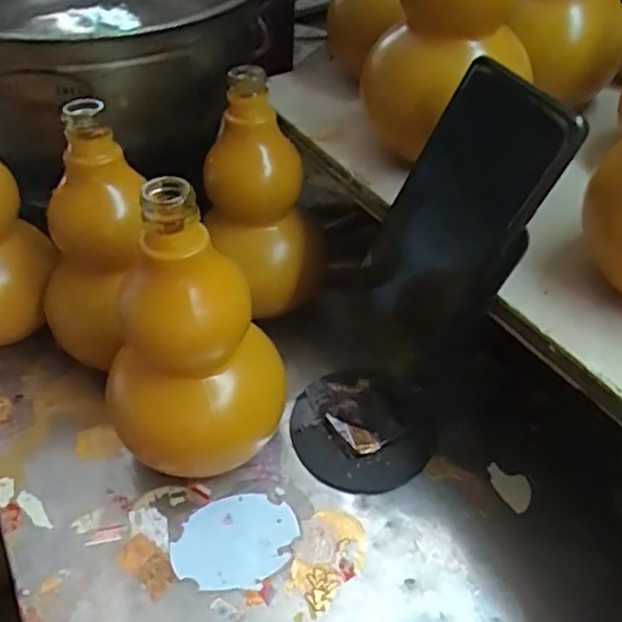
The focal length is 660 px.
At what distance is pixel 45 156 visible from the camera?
52.6 cm

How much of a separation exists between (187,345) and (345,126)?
8.09 inches

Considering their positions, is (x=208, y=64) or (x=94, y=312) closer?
(x=94, y=312)

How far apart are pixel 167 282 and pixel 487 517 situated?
0.763 ft

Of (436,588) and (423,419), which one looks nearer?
(436,588)

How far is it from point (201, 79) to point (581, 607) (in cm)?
42.2

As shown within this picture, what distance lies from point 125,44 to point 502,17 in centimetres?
24.2

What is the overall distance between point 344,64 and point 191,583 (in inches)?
14.05

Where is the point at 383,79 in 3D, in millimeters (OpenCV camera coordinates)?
(44, -140, 398)

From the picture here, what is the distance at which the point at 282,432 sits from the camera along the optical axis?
421mm

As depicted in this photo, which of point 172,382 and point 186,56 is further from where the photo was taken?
point 186,56

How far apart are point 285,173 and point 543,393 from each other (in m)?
0.219

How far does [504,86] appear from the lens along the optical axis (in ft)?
1.033

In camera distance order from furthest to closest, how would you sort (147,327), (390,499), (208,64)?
(208,64)
(390,499)
(147,327)

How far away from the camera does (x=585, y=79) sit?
44.5 cm

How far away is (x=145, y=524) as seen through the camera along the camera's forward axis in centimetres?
37.8

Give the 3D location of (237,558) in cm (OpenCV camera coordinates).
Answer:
(-4.0, 13.6, 36.5)

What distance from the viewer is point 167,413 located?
36.4cm

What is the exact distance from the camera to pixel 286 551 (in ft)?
1.216

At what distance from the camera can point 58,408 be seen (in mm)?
438

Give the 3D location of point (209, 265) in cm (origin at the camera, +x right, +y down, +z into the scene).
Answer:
(-4.8, -2.2, 31.6)

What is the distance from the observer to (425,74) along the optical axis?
37.9 cm

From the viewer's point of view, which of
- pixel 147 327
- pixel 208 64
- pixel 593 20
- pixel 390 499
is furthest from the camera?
pixel 208 64
